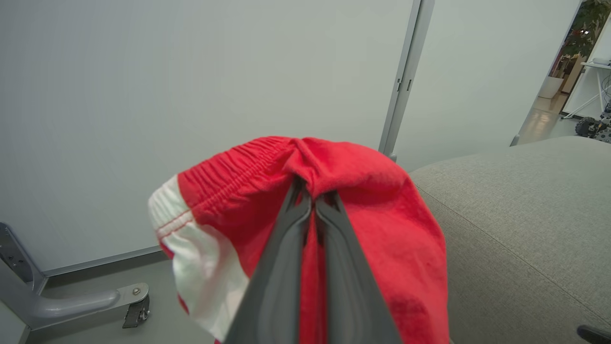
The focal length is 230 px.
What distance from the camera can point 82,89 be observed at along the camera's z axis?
0.383 meters

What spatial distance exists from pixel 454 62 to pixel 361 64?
1.265 feet

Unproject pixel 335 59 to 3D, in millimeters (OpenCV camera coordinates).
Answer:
(72, -259, 572)

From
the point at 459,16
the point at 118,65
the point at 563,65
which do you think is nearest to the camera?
the point at 118,65

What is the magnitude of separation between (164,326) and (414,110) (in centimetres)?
91.3

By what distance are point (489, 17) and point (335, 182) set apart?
1.003 m

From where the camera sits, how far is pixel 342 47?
0.566 metres

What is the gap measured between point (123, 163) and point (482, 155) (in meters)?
0.858

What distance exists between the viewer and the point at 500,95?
0.973 m

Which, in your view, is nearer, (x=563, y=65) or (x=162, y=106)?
(x=162, y=106)

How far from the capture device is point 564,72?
344.6 centimetres

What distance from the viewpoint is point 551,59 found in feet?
3.361

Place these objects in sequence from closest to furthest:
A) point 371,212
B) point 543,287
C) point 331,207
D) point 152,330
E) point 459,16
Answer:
point 331,207 → point 371,212 → point 543,287 → point 152,330 → point 459,16

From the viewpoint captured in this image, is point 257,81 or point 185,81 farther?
point 257,81

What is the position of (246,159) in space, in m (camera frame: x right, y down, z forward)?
(-0.026, -0.002, 0.104)

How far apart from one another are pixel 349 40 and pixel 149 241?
2.313 feet

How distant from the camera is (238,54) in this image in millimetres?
468

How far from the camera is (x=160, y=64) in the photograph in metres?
0.417

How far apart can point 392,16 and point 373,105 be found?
233 mm

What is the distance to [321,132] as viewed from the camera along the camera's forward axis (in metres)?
0.656

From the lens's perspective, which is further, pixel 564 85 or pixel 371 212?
pixel 564 85

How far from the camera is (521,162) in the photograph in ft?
1.822

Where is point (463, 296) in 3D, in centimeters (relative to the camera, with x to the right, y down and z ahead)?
(26.7, 22.4, 38.6)
